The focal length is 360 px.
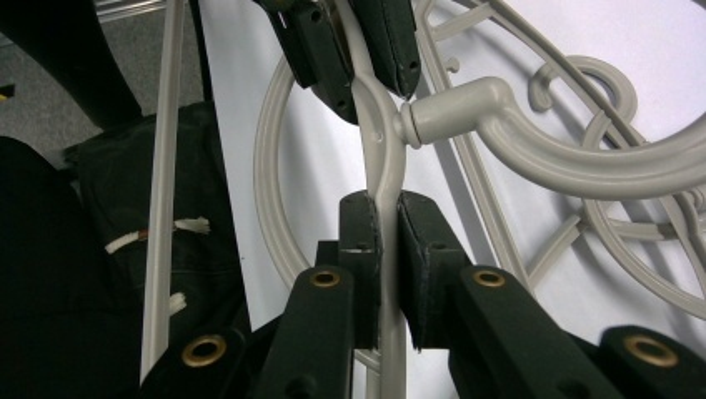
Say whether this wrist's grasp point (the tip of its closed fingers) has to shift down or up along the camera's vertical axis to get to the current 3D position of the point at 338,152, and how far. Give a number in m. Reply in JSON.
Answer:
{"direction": "up", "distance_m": 0.039}

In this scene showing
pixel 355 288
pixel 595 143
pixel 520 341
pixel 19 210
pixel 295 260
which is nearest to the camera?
pixel 520 341

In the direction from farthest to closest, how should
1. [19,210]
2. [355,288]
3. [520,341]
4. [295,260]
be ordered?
[19,210]
[295,260]
[355,288]
[520,341]

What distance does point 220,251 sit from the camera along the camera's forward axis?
0.30 meters

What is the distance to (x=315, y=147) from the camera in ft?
0.75

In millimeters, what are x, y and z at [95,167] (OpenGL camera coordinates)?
(-208, 27, -292)

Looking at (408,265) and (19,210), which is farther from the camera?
(19,210)

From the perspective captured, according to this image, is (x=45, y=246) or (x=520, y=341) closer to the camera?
(x=520, y=341)

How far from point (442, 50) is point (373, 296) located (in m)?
0.23

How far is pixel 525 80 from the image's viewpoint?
0.796ft

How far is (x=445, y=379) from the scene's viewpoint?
7.08 inches

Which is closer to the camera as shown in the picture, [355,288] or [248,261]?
[355,288]

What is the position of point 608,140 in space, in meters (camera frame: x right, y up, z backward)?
(0.158, 0.037, -0.221)

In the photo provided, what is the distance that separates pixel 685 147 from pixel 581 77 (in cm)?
18.3

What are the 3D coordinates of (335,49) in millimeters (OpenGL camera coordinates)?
(-4, 41, -96)

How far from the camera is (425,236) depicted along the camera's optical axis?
0.248ft

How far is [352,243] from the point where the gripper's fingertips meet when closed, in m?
0.04

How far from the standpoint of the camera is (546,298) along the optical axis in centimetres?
19.3

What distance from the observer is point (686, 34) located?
251 millimetres

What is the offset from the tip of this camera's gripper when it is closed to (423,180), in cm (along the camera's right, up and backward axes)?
(3.5, 2.0, -10.7)

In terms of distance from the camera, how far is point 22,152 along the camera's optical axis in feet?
0.82

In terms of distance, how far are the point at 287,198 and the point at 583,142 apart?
0.17 metres

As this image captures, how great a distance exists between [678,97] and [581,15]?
8.5 centimetres

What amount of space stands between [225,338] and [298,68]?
78mm

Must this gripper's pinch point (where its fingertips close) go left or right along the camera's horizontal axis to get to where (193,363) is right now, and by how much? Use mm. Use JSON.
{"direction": "left", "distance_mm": 33}

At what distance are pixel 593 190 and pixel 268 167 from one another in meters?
0.08

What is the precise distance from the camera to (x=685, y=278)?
0.19 metres
